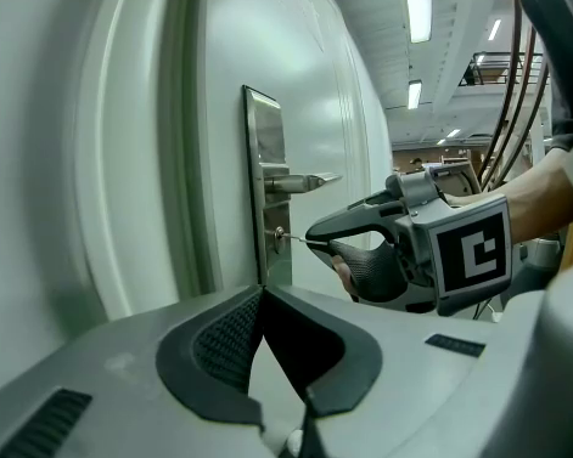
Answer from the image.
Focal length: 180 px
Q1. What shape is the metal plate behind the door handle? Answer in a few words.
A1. A tall, narrow rectangle

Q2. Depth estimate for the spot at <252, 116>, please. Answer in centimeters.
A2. about 18.5 cm

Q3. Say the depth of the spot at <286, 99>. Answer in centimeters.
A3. about 25.6 cm

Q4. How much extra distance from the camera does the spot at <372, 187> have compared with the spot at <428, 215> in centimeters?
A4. about 93.8 cm

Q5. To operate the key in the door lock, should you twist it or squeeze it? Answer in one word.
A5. Twist

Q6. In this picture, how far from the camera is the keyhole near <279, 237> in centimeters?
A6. about 24.9 cm

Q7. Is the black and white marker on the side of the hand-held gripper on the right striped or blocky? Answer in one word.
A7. Blocky

